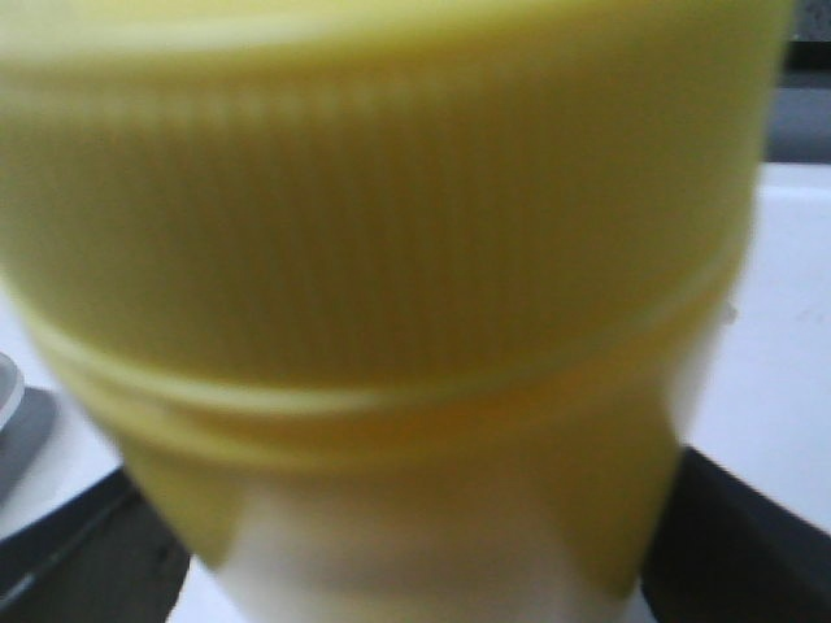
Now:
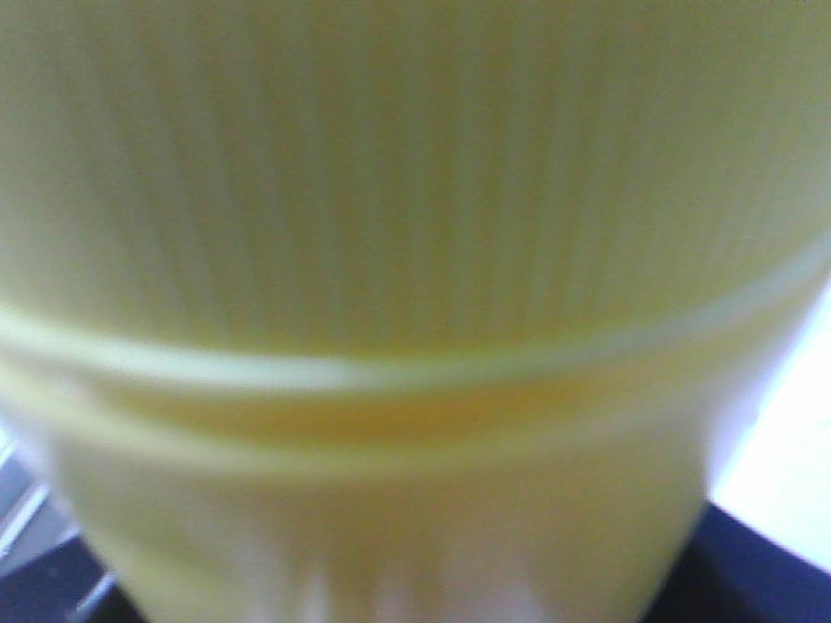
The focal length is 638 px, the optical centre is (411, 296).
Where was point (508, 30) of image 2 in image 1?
out of view
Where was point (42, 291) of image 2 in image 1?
out of view
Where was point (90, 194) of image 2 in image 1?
out of view
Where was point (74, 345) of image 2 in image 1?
out of view
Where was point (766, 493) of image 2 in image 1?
[748, 388]
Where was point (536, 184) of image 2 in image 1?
out of view
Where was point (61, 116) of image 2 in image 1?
out of view
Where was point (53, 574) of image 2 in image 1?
on the gripper
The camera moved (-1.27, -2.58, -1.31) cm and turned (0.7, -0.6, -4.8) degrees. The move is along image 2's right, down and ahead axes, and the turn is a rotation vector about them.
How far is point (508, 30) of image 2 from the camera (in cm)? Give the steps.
Match in image 1: out of view, so can't triangulate
Estimated depth ≈ 9.2 cm
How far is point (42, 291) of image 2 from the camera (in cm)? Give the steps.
Match in image 1: out of view, so can't triangulate
Estimated depth ≈ 11.9 cm
